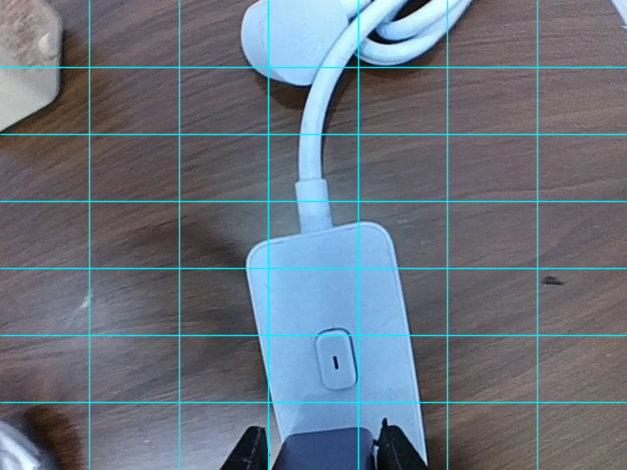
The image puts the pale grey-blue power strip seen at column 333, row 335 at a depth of 103 millimeters.
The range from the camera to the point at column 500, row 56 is 142 millimeters.
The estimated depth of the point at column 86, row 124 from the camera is 144 millimeters.
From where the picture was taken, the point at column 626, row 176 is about 136 millimeters away.
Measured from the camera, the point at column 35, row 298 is 138 millimeters away.
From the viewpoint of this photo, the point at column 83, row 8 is 151 millimeters away.
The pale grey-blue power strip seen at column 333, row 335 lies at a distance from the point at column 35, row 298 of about 136 millimeters.
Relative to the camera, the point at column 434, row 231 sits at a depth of 137 millimeters.
